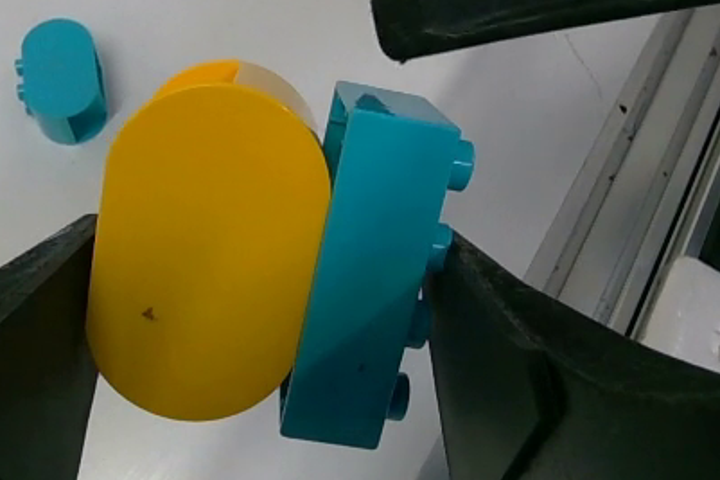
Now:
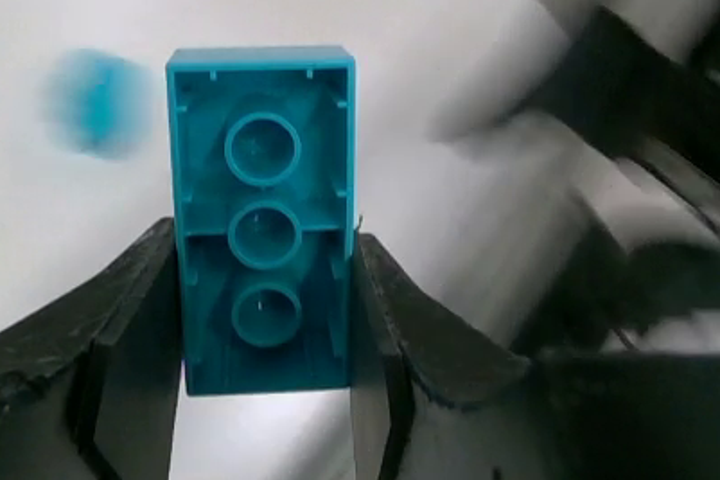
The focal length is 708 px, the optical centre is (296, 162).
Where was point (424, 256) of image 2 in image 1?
[571, 156]
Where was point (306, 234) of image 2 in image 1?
moved
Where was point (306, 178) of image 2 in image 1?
moved
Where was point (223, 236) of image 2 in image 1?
moved
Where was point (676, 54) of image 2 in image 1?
out of view
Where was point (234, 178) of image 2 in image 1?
moved
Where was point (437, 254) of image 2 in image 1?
[589, 150]
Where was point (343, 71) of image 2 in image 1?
moved
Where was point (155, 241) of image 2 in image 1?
on the gripper
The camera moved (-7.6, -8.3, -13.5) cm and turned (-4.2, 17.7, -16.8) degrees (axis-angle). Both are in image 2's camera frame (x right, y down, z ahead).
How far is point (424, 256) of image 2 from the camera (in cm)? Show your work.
In image 1: (571, 156)
Lens distortion: small
Corrected for the turn = (571, 156) rotated by (4.2, -17.7, 16.8) degrees = (341, 150)
Parallax in y = 150 − 256 = -106 px
Pixels from centre = 150 − 162 = -12 px
Depth = (focal length × move down − pixels from centre × move ahead) ÷ parallax = (708 × (-8.3) − (-12) × (-13.5)) ÷ (-106) = (-5876.4 − 162) ÷ (-106) = -6038.4 ÷ (-106) = 57.0 cm
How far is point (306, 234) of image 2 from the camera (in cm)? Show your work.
In image 1: it moved, so can't triangulate
Depth ≈ 13.4 cm
